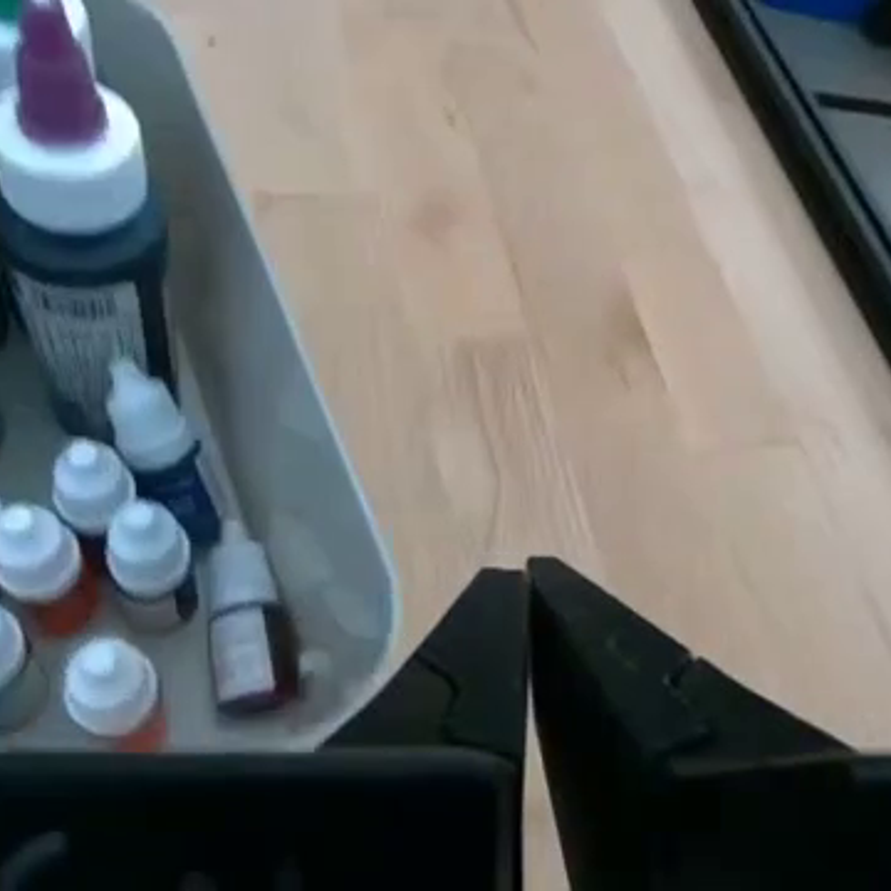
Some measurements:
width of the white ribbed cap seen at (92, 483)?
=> 16 mm
